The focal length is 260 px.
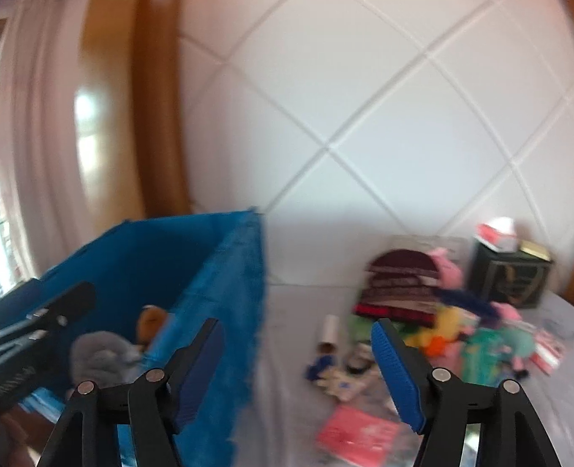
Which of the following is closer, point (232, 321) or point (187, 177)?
point (232, 321)

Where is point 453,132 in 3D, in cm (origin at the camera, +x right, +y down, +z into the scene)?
(46.6, -29.8, 59.1)

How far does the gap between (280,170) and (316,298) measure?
1.300 ft

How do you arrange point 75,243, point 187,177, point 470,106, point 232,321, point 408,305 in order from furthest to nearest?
point 75,243
point 187,177
point 470,106
point 408,305
point 232,321

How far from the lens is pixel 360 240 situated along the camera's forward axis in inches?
30.12

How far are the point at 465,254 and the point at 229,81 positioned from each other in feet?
2.960

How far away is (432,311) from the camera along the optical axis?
430 mm

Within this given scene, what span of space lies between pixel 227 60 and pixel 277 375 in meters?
0.857

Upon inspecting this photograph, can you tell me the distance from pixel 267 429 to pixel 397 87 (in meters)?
0.857

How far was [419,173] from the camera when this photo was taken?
2.163 ft

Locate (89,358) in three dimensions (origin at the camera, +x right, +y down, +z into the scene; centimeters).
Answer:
(-33.3, 19.7, 30.4)

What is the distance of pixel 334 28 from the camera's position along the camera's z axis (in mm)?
561

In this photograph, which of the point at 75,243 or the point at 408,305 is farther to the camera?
the point at 75,243

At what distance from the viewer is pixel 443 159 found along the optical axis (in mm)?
627

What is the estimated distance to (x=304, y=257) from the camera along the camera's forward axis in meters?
0.825

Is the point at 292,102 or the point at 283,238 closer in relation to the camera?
the point at 292,102

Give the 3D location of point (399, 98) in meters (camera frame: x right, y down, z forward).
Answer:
(0.301, -0.375, 0.600)

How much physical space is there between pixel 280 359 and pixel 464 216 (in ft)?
2.190

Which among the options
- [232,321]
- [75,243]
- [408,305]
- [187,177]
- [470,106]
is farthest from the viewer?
[75,243]

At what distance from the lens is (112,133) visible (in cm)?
63.1

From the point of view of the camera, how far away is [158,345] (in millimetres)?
203

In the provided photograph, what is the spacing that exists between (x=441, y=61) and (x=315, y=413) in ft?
3.032

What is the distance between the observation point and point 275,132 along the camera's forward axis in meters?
0.707
